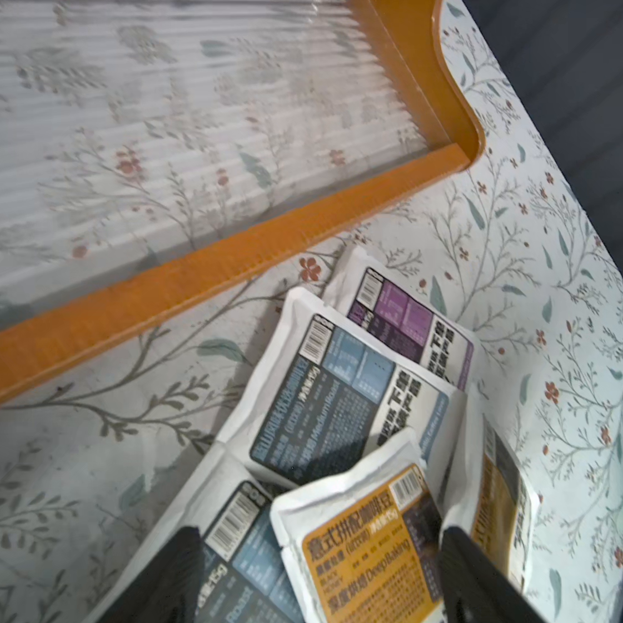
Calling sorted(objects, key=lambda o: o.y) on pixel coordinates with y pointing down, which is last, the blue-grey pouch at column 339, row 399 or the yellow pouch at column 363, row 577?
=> The yellow pouch.
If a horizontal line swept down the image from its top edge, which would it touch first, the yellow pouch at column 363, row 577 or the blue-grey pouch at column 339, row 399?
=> The blue-grey pouch.
